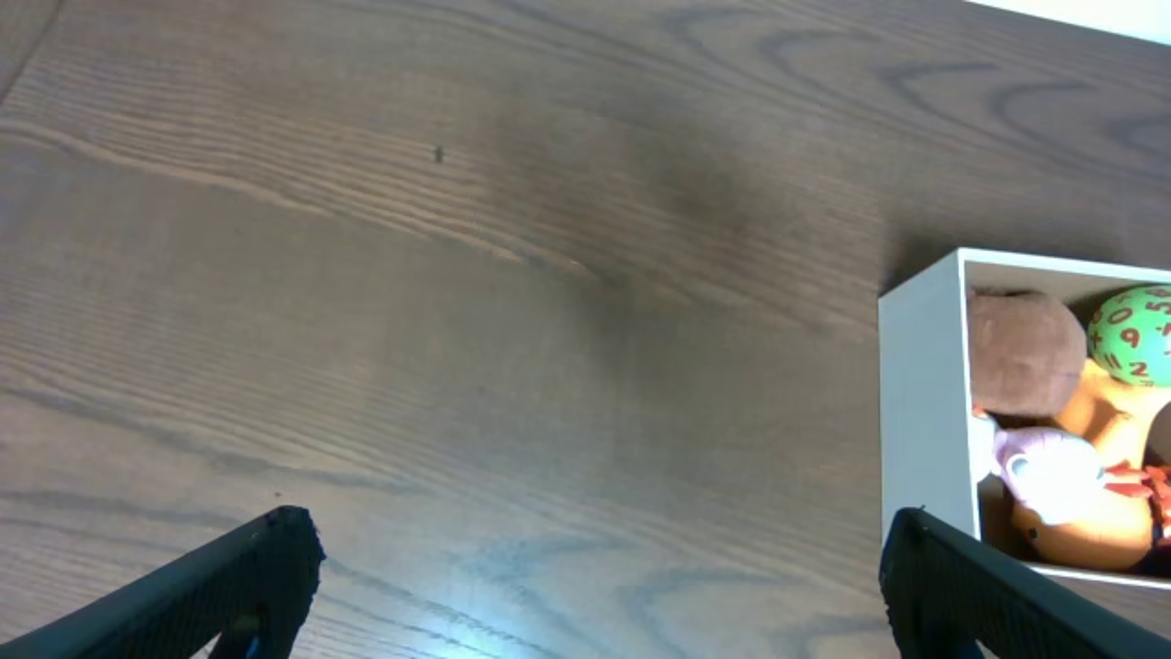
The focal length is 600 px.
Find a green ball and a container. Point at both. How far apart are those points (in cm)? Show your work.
Green ball: at (1133, 339), depth ~ 36.5 cm
Container: at (923, 396), depth ~ 38.3 cm
Gap across the image ~ 12.7 cm
Depth gap = 38.3 - 36.5 = 1.8 cm
Distance = sqrt(gap across the image**2 + depth gap**2) = sqrt(12.7**2 + 1.8**2) = 12.8 cm
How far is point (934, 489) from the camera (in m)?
0.360
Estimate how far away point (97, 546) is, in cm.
40.3
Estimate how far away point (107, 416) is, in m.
0.425
